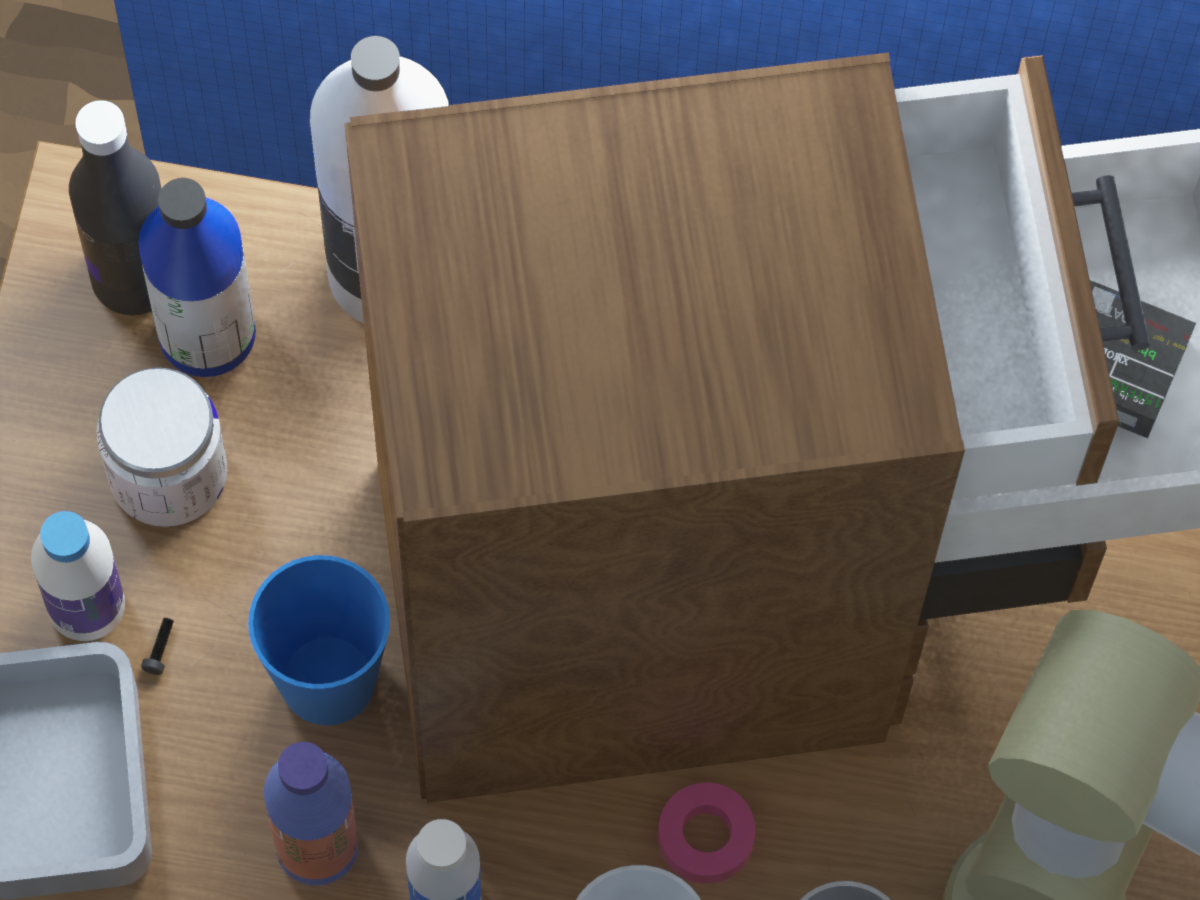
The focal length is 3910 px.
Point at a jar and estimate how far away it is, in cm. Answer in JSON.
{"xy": [161, 447], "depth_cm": 252.6}
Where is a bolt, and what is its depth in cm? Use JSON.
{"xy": [158, 649], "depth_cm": 256.6}
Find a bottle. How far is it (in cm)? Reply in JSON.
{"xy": [77, 577], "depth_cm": 248.5}
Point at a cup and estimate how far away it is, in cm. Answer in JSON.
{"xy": [321, 636], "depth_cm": 257.5}
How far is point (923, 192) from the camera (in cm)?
225.7
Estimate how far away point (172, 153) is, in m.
3.18
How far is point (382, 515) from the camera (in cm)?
261.5
